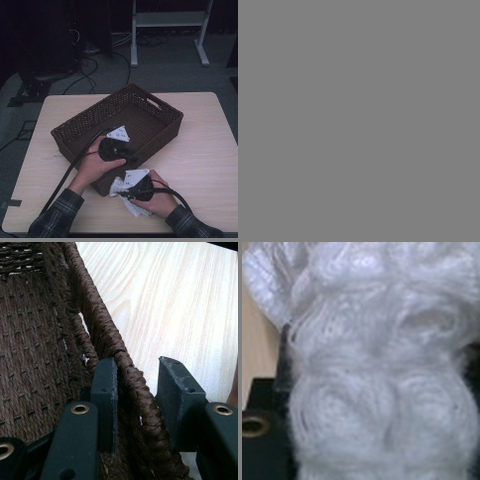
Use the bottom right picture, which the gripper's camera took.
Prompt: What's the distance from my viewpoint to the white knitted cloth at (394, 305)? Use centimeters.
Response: 7

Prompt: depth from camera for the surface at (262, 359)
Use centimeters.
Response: 13

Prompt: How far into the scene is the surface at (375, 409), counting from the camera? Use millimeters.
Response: 66

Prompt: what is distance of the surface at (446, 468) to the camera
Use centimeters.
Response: 7

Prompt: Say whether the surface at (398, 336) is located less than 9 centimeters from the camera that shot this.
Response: Yes.

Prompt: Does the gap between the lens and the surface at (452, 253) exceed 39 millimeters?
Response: Yes.

